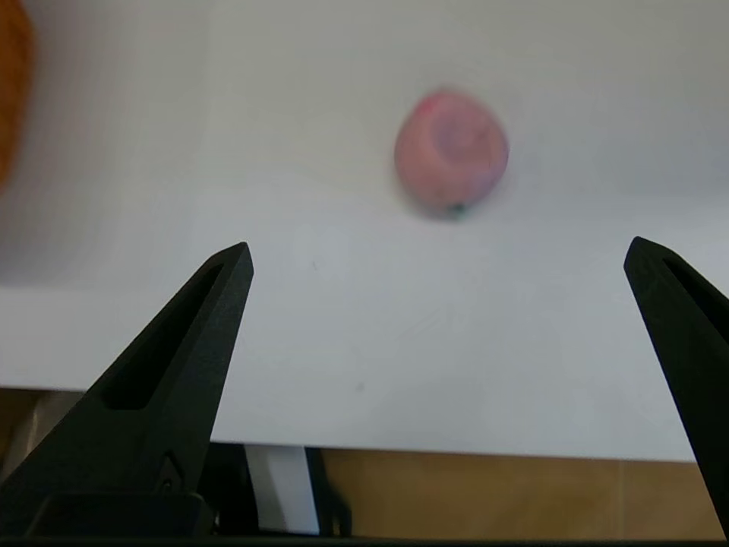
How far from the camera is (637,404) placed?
28.8 cm

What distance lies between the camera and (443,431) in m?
0.286

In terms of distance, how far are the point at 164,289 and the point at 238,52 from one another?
0.162 metres

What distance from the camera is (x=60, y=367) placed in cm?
29.3

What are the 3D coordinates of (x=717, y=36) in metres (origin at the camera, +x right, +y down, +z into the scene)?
(0.251, -0.168, 0.333)

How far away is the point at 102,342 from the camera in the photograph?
295 millimetres

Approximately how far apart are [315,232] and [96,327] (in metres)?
0.140

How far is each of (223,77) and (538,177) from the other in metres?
0.215

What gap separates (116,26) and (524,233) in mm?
298

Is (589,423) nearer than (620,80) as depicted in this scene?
Yes

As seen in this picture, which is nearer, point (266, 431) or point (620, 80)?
point (266, 431)

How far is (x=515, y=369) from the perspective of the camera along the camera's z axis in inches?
11.50

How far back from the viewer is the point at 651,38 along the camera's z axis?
0.332m

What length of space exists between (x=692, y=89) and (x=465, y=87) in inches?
6.29

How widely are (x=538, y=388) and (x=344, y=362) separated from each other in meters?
0.118

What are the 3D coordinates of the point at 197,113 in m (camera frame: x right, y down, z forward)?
(-0.107, -0.102, 0.320)

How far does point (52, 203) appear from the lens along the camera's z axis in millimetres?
309

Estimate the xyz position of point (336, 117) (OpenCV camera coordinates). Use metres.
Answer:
(-0.017, -0.101, 0.320)

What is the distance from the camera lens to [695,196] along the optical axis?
312 millimetres

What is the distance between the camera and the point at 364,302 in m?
0.299
